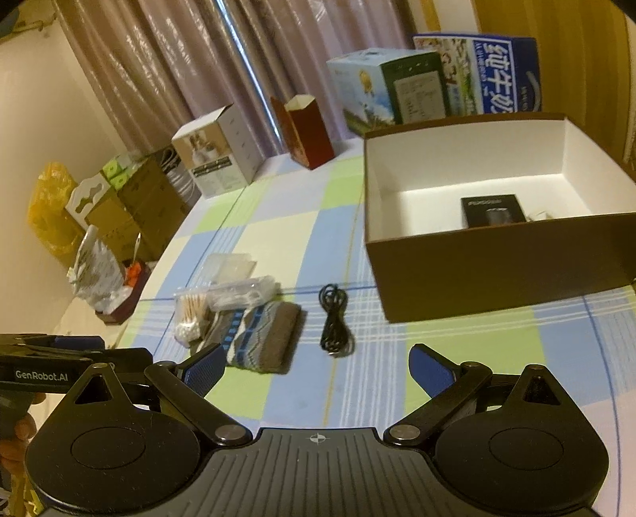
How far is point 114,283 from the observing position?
101.4 centimetres

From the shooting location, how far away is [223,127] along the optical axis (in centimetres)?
57.1

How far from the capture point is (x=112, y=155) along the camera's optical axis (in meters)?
1.539

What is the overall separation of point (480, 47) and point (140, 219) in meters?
1.288

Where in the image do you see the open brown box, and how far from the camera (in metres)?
(497, 270), 0.234 metres

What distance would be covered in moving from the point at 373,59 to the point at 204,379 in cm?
55.4

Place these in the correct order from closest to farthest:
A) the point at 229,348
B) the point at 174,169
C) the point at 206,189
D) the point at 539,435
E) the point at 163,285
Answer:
the point at 539,435, the point at 229,348, the point at 163,285, the point at 206,189, the point at 174,169

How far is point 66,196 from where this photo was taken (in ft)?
3.447

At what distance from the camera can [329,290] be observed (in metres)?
0.374

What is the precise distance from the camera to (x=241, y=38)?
1047 millimetres

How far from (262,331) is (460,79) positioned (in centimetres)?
59.7

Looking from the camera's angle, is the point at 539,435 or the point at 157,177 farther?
the point at 157,177

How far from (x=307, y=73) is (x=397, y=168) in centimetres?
112.8

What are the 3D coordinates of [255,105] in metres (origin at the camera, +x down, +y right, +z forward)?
(-0.860, -0.307, 1.323)

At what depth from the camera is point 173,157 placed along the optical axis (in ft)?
4.440

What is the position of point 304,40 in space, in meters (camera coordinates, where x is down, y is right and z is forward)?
(-1.099, -0.053, 1.081)

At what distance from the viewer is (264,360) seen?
1.042ft

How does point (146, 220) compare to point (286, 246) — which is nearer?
point (286, 246)

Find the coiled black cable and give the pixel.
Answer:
(333,320)

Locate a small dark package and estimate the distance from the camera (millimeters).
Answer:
(493,210), 310 millimeters
